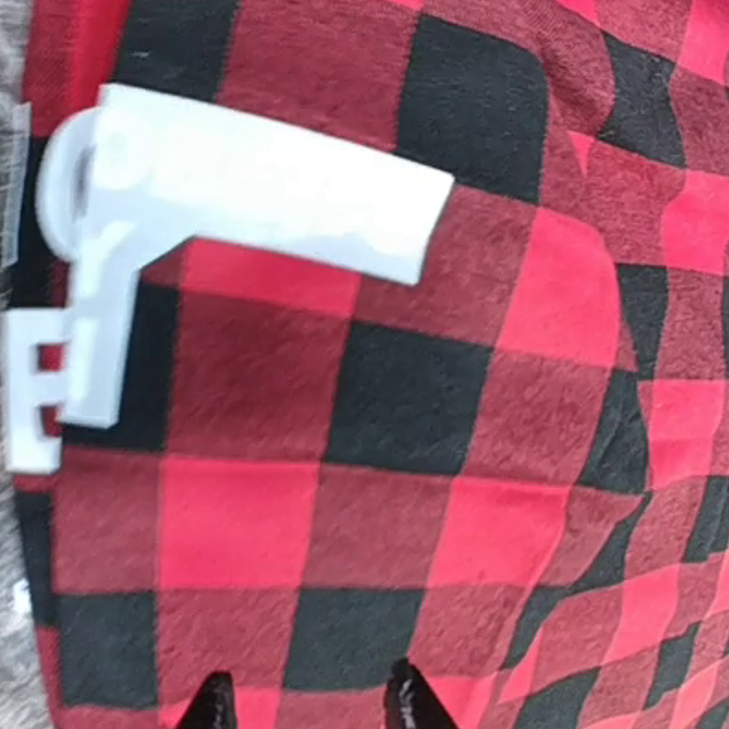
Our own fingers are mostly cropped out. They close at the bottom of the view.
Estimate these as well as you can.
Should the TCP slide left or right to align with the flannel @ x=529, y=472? right
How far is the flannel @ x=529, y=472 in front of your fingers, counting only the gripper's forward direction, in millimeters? 79
